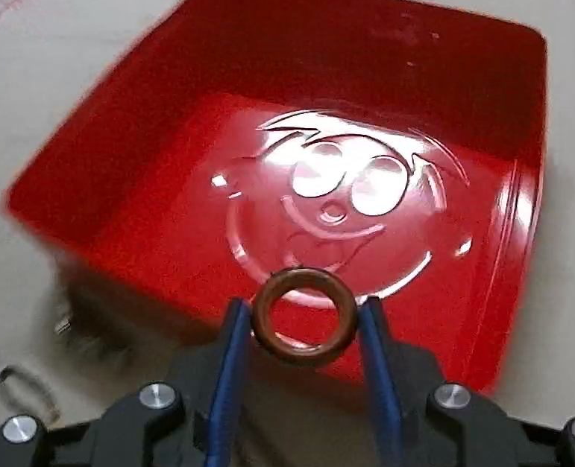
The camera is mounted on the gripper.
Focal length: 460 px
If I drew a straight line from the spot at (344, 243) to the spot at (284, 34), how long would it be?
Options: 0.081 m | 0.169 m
0.169 m

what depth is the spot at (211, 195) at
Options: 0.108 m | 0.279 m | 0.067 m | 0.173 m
0.279 m

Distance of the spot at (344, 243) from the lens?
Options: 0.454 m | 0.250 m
0.250 m

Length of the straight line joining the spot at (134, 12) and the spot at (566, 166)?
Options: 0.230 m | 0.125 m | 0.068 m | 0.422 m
0.422 m

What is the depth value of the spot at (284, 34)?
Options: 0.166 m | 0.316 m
0.316 m

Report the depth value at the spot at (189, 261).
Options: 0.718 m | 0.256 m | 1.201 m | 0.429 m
0.256 m

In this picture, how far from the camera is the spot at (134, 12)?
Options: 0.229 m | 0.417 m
0.417 m

